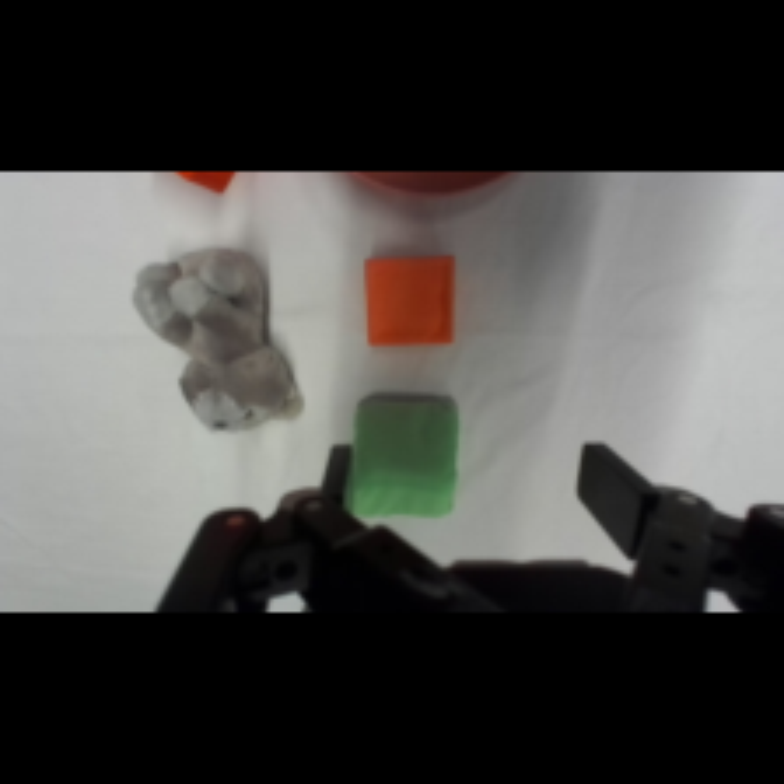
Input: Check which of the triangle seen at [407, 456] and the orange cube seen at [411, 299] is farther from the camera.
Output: The triangle, I'd say.
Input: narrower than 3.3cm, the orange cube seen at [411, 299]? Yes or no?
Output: No.
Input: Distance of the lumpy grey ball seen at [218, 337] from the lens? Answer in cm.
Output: About 28.1cm.
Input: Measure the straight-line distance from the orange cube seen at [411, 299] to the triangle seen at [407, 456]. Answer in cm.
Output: About 11.6cm apart.
